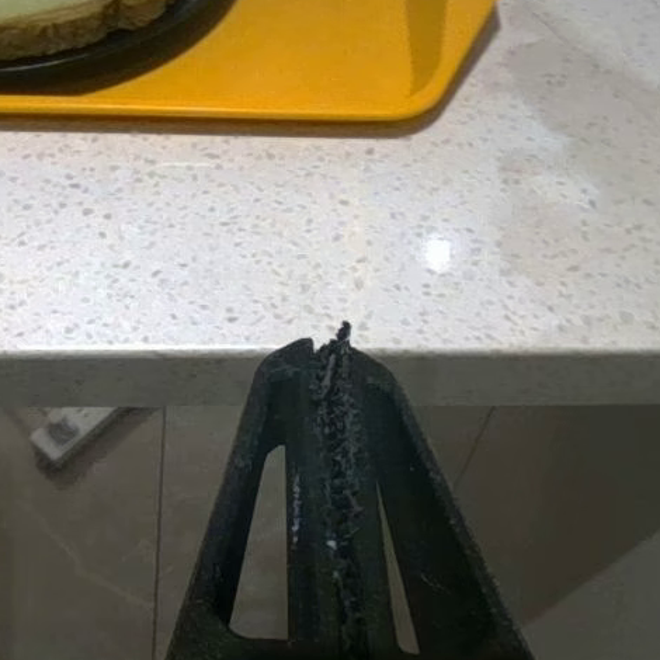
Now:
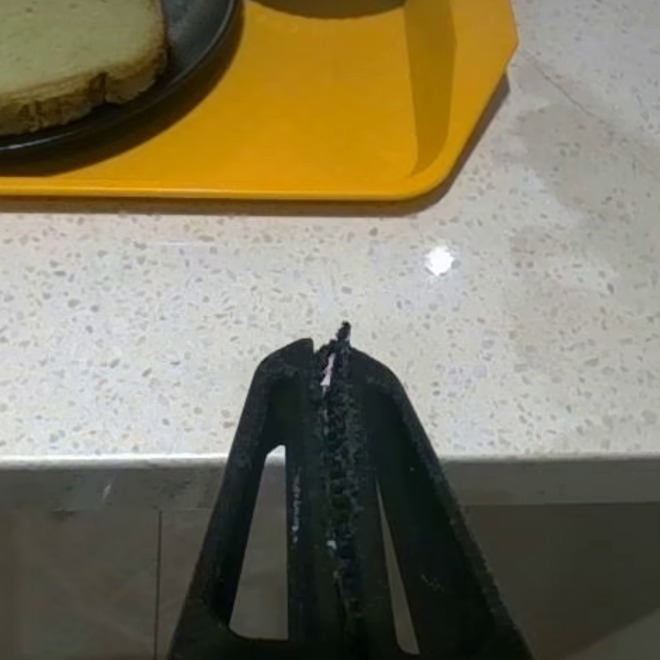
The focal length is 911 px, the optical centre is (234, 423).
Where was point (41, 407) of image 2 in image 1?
[57, 303]
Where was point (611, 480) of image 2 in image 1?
[590, 379]
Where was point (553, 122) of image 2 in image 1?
[541, 56]
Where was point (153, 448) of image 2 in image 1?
[162, 339]
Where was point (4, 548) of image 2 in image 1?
[7, 515]
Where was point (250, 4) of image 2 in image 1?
out of view
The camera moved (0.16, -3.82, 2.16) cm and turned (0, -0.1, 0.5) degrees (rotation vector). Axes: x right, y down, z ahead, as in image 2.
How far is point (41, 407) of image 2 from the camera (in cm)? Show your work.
Same point in image 1: (57, 303)
Lens distortion: small
Without the rotation = (57, 303) rotated by (0, 0.1, -0.5) degrees = (58, 305)
Disparity in y = 305 - 407 = -102 px
Pixels from centre = 305 - 423 = -118 px
Depth = (focal length · move down - pixels from centre · move ahead) / disparity = (911 · (-3.82) - (-118) · 2.16) / (-102) = (-3480.02 - (-254.88)) / (-102) = -3225.14 / (-102) = 31.6 cm
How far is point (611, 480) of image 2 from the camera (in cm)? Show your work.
Same point in image 1: (590, 379)
Lens distortion: small
Without the rotation = (590, 379) rotated by (0, 0.1, -0.5) degrees = (591, 376)
Disparity in y = 376 - 480 = -104 px
Pixels from centre = 376 - 423 = -47 px
Depth = (focal length · move down - pixels from centre · move ahead) / disparity = (911 · (-3.82) - (-47) · 2.16) / (-104) = (-3480.02 - (-101.52)) / (-104) = -3378.5 / (-104) = 32.5 cm
